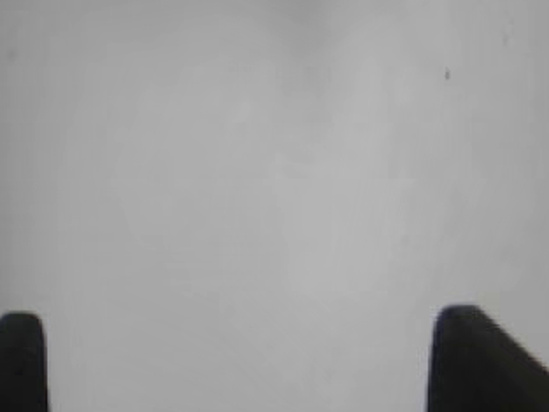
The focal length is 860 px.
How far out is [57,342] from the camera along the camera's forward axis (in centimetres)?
29.0

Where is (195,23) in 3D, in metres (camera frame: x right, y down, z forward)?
(-0.024, -0.054, 0.253)

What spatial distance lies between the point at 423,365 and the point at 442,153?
0.07 m

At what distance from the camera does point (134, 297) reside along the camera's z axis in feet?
0.94

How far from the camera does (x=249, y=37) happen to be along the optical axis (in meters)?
0.26

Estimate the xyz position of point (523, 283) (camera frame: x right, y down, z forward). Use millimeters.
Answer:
(79, 24, 287)

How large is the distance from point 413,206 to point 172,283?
8.1 centimetres

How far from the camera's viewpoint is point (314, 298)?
287 mm

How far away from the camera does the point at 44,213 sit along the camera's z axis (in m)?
0.27

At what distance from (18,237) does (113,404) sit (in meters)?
0.07

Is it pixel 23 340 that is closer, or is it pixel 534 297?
pixel 23 340

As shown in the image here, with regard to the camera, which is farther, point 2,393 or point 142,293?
point 142,293

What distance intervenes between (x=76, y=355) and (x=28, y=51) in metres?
0.10

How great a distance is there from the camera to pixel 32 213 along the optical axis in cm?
27.3

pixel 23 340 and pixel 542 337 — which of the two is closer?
pixel 23 340

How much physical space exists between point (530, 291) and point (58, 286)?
153 mm

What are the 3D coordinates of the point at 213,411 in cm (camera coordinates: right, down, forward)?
(-2.1, 6.9, 30.2)

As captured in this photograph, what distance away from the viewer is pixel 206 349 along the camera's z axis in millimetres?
293

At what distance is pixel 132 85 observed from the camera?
0.26 m

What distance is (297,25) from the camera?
0.26 meters

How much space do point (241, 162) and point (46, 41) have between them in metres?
0.07
